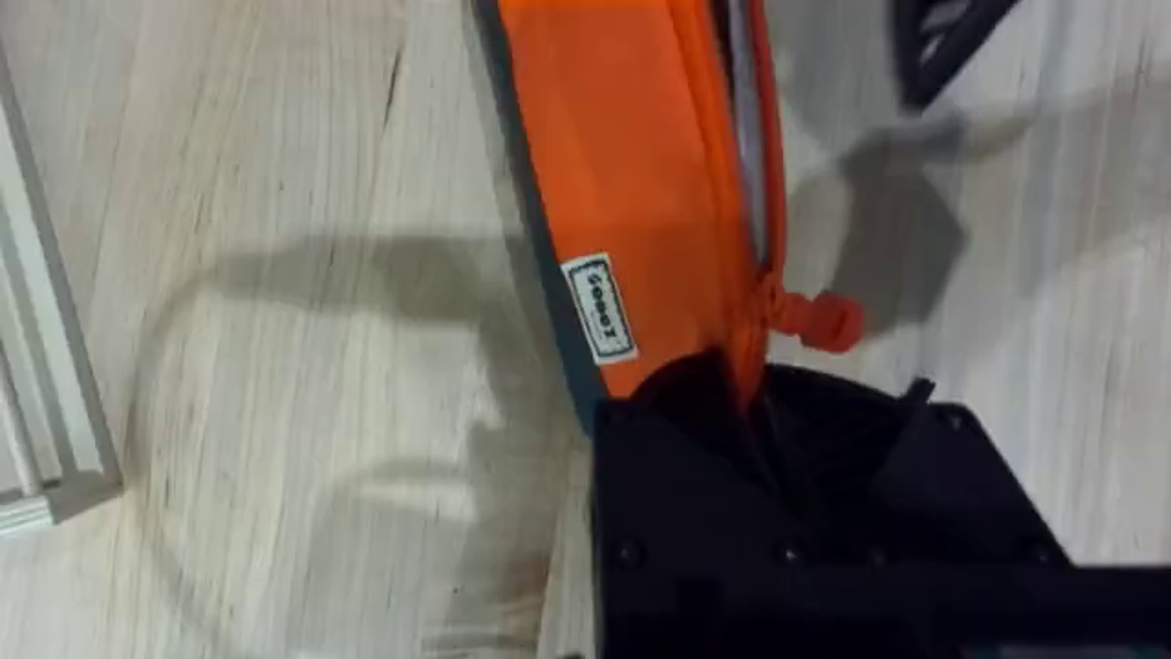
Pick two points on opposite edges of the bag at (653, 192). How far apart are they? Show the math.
Actual size ≈ 7.3 cm
Endpoints: (548, 226), (782, 152)
Size in pixels = sqrt((782 - 548)^2 + (226 - 152)^2) = 245 px
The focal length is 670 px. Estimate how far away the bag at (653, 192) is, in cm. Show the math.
Depth = focal length * actual size / size in pixels = 670 * 7.3 / 245 = 20.0 cm
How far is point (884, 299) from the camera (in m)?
0.30
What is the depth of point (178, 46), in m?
0.25
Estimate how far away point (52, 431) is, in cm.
23.3
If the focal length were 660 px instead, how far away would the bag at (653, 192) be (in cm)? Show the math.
Depth = focal length * actual size / size in pixels = 660 * 7.3 / 245 = 19.7 cm
